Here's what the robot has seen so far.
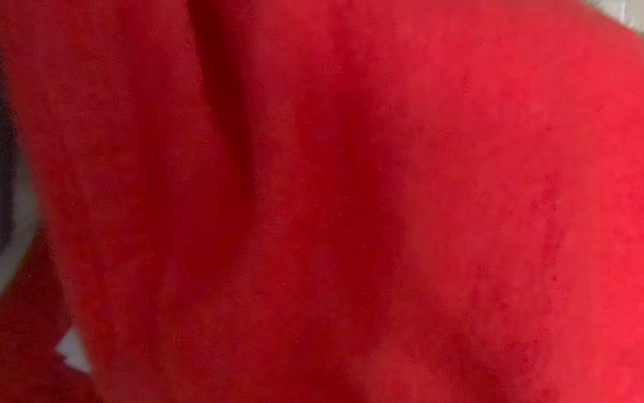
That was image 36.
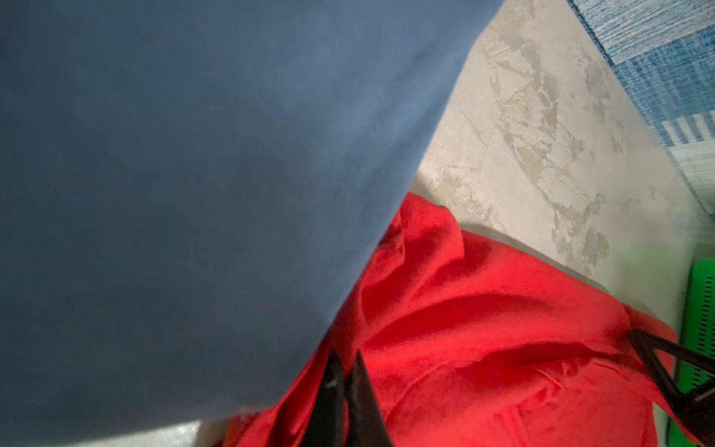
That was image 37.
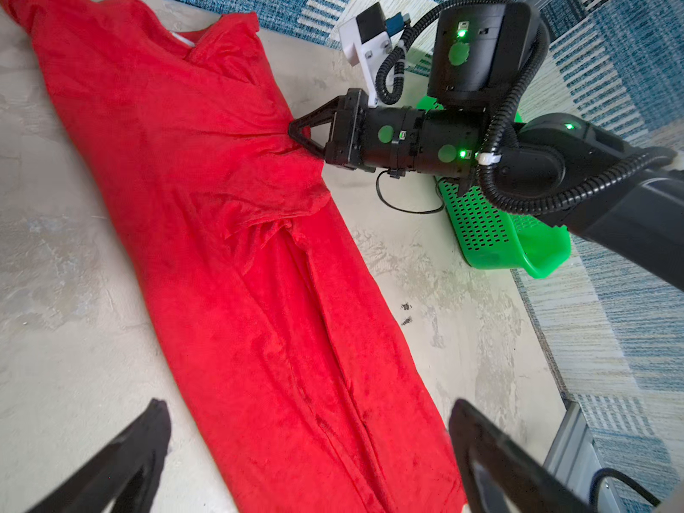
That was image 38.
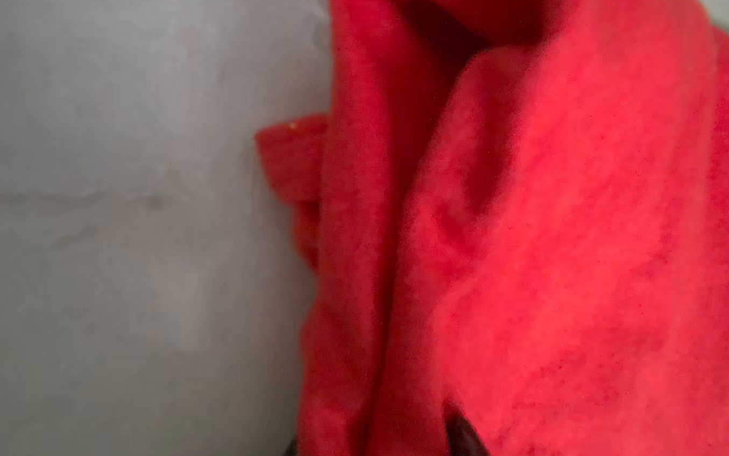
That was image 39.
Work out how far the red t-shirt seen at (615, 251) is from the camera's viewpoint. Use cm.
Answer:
10 centimeters from the camera.
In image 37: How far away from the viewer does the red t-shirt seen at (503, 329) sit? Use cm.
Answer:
Depth: 19 centimeters.
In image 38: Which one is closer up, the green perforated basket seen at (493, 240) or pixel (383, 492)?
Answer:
Pretty sure it's pixel (383, 492).
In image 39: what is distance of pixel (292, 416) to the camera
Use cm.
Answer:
Roughly 10 centimeters.
